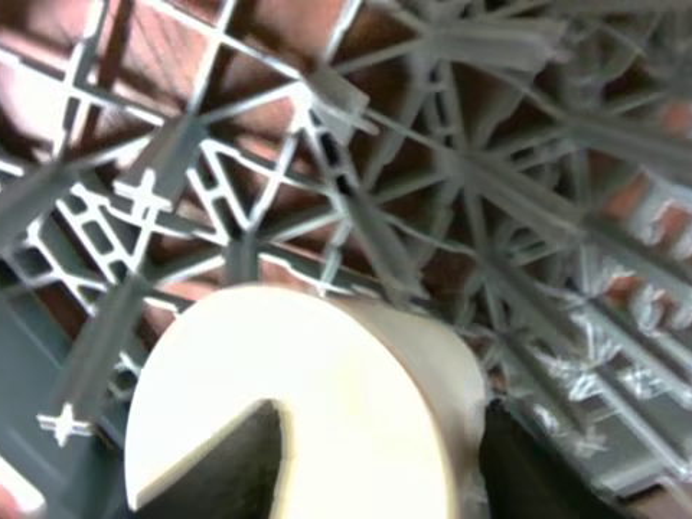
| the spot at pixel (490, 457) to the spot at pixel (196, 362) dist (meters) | 0.062 |
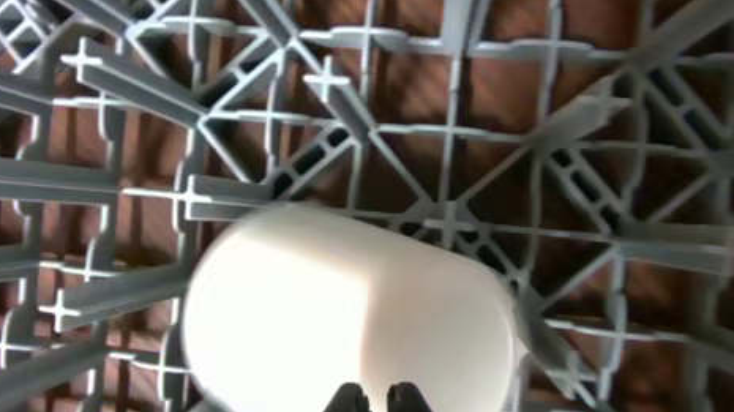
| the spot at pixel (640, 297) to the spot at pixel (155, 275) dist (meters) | 0.201 |
